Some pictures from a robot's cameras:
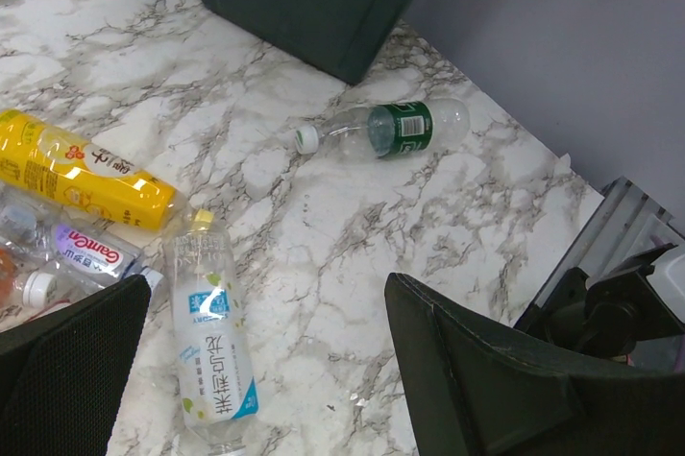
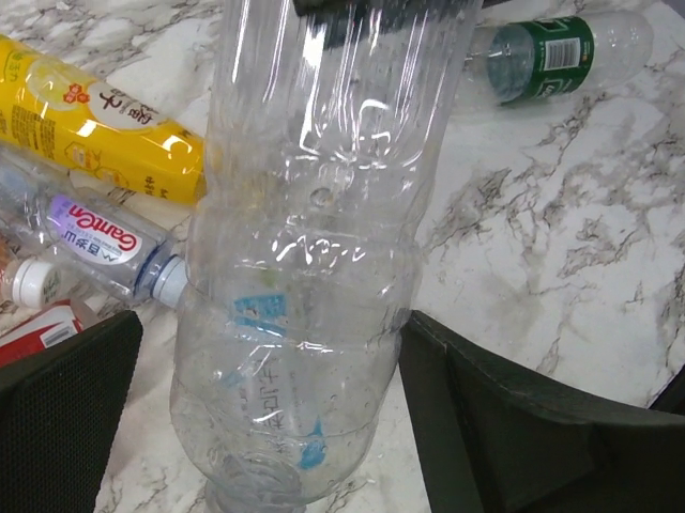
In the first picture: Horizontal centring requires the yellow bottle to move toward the right.
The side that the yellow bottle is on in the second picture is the left.
